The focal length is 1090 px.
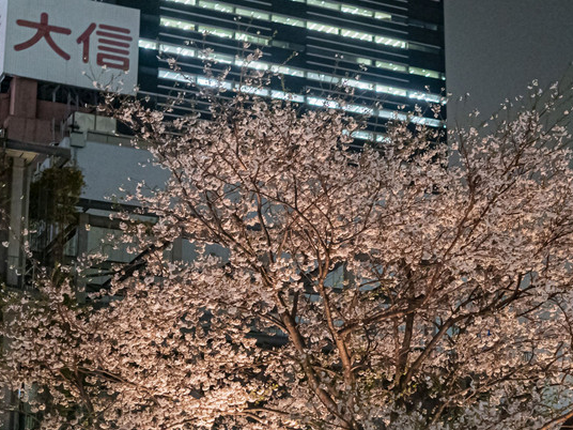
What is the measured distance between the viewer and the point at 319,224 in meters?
14.3

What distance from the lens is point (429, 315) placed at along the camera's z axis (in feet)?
47.5

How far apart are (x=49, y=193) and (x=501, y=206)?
17.7m

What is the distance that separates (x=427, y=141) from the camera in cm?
1640

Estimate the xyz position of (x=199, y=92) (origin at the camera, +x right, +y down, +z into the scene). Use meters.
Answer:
(-1.19, -1.69, 15.38)

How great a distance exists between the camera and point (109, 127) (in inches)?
1591

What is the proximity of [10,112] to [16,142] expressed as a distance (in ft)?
87.8

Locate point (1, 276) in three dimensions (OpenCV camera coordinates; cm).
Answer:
(-696, 152, 2751)

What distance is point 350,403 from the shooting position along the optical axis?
44.5 ft

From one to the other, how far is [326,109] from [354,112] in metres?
0.47

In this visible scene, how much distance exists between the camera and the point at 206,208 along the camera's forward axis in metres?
15.8

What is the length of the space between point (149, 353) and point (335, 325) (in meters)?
3.06

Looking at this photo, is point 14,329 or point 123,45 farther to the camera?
point 123,45

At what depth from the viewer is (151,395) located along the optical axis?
50.6 ft

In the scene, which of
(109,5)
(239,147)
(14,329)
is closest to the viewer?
(239,147)

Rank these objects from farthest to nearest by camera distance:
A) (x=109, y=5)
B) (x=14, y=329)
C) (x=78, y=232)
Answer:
(x=109, y=5) → (x=78, y=232) → (x=14, y=329)

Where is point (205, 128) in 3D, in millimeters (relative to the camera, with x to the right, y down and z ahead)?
(-1126, -1207, 15641)

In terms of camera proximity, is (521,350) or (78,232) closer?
(521,350)

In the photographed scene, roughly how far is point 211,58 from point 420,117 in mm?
3109

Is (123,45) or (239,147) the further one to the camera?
(123,45)

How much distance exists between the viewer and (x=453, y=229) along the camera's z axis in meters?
14.9

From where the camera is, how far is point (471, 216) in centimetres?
1446

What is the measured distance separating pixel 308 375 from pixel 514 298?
283cm
